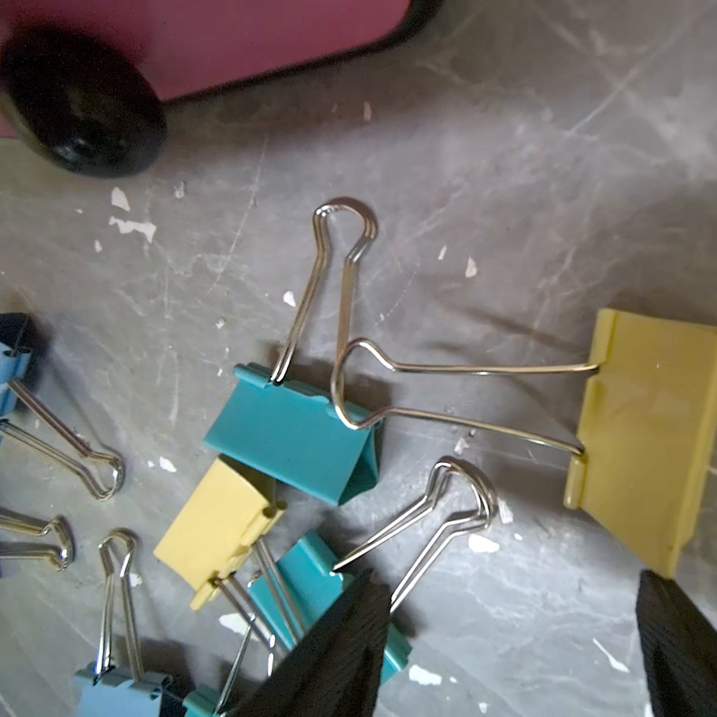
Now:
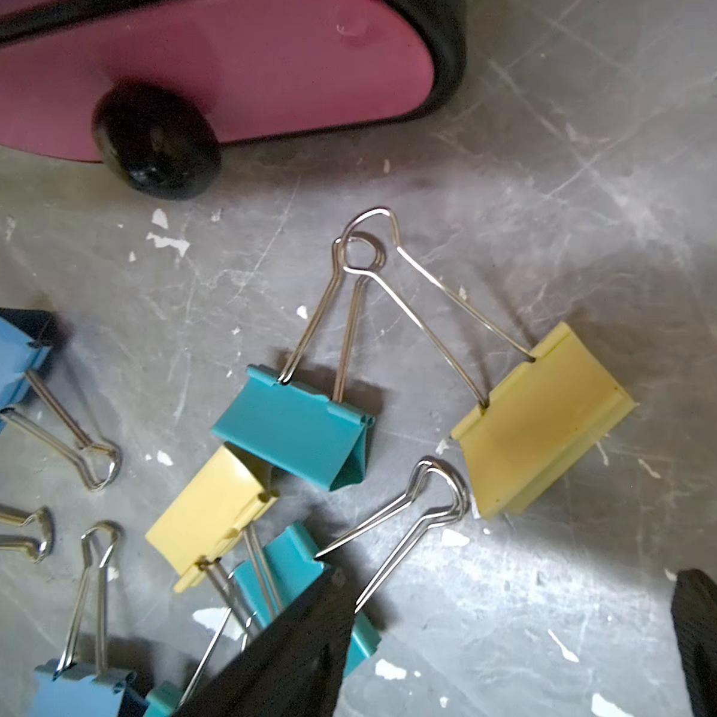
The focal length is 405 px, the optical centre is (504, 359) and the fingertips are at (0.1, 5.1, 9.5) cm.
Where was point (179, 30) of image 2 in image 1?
out of view
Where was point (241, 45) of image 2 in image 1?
out of view
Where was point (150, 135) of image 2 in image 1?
[68, 97]
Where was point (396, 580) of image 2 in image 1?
[423, 587]
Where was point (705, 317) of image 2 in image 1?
out of view
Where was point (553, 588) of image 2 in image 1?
[596, 596]
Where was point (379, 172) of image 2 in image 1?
[359, 119]
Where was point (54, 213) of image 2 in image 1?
[9, 202]
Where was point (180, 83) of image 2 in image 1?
[96, 24]
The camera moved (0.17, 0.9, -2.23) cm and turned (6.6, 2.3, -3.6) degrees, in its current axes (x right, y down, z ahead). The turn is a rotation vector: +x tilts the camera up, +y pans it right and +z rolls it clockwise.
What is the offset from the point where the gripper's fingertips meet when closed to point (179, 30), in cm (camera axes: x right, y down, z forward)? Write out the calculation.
Same point in image 1: out of view, so can't triangulate
Depth ≈ 9.6 cm
Right of the camera ≈ -7.7 cm
Down from the camera ≈ -7.3 cm
Offset = (right, down, depth) - fingertips = (-7.7, -7.3, 9.6) - (0.1, 5.1, 9.5) = (-7.8, -12.4, 0.1) cm
Between the fingers? no
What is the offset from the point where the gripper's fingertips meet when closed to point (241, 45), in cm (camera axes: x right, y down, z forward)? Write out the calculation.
Same point in image 1: out of view, so can't triangulate
Depth ≈ 10.1 cm
Right of the camera ≈ -6.6 cm
Down from the camera ≈ -7.3 cm
Offset = (right, down, depth) - fingertips = (-6.6, -7.3, 10.1) - (0.1, 5.1, 9.5) = (-6.7, -12.4, 0.6) cm
Between the fingers? no
